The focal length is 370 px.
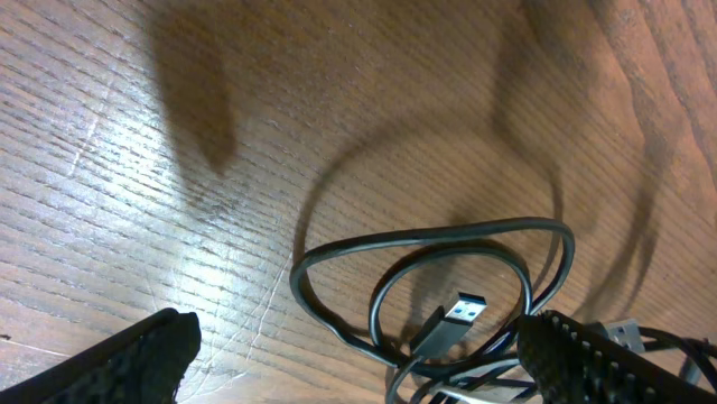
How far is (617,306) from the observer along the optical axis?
0.22 metres

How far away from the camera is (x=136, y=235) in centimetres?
12.5

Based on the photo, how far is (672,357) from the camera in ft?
0.87

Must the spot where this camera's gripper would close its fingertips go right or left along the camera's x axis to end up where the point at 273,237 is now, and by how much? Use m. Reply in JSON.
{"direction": "left", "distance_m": 0.032}

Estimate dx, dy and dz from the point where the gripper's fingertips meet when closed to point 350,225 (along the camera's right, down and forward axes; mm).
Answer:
(-4, -25, 49)

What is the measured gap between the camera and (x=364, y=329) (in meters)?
0.17

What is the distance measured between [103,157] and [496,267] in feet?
0.54

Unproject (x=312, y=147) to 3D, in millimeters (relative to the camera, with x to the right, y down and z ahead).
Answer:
(-17, -19, 126)

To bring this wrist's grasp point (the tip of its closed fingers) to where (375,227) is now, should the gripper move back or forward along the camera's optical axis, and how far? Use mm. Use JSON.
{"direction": "forward", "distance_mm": 53}

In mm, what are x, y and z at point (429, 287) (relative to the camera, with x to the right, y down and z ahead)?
(32, 40, 171)

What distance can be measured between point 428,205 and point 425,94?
0.148ft

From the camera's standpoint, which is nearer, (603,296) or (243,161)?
(243,161)

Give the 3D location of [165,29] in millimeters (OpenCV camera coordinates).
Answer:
(-55, -48, 100)

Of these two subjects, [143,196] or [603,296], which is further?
[603,296]

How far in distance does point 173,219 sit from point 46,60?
0.06m

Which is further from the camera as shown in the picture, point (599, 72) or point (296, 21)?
point (599, 72)

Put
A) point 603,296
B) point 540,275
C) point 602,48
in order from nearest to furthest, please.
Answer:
point 602,48 < point 540,275 < point 603,296

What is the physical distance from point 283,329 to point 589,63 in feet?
0.54

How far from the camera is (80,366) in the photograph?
0.06 metres

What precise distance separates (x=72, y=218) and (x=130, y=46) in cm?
5.9

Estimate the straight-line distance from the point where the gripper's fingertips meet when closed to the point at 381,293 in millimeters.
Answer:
70

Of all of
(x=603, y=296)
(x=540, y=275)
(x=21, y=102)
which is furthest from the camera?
(x=603, y=296)

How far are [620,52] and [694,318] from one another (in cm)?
21.7

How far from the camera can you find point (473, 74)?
12.8 cm

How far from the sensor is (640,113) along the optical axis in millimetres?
155

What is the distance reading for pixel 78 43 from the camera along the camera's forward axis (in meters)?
0.10

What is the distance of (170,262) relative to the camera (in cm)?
13.3
